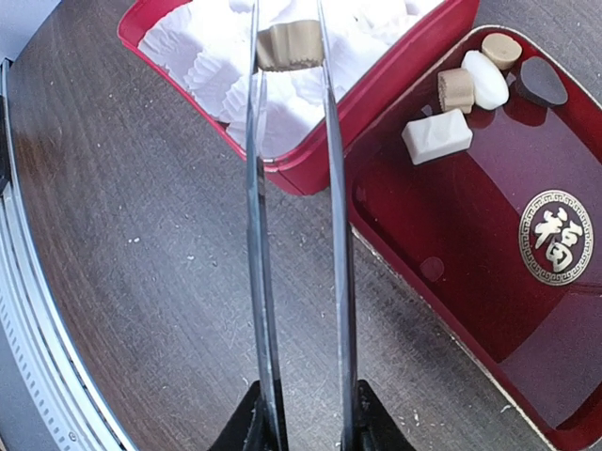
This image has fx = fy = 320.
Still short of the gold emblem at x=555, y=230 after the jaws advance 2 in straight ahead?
yes
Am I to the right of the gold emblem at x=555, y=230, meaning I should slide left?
no
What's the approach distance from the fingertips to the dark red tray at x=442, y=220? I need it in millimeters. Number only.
88
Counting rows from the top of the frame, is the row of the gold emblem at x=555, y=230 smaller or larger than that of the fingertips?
smaller
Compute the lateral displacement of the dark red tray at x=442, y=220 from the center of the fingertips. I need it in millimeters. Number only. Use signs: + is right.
73
